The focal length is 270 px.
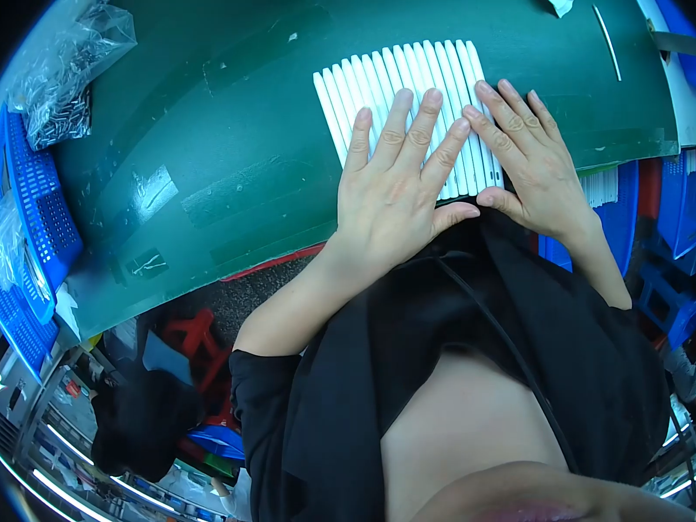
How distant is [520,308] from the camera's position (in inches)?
7.09

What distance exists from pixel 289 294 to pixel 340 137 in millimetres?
161

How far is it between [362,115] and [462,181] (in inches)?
4.46

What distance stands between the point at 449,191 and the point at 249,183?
0.20 metres

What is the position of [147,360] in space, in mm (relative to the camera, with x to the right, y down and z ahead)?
(-1139, 534, 1117)

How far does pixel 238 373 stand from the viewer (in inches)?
11.12

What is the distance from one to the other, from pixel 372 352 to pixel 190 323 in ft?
5.37

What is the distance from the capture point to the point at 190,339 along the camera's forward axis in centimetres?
133.2

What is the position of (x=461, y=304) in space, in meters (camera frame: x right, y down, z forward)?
(0.093, 0.036, 0.206)

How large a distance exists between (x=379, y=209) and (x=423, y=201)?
1.52 inches

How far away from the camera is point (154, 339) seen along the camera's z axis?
1.12 metres

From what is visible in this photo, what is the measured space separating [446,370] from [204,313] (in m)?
1.71

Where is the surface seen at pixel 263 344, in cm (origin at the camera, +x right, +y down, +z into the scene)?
(-9.8, 9.4, 28.6)

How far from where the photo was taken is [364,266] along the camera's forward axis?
0.775ft

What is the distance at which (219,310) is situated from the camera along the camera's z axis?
1.41 m

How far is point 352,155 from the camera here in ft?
0.71

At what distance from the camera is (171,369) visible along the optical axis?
106.0 cm

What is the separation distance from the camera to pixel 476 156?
8.71 inches
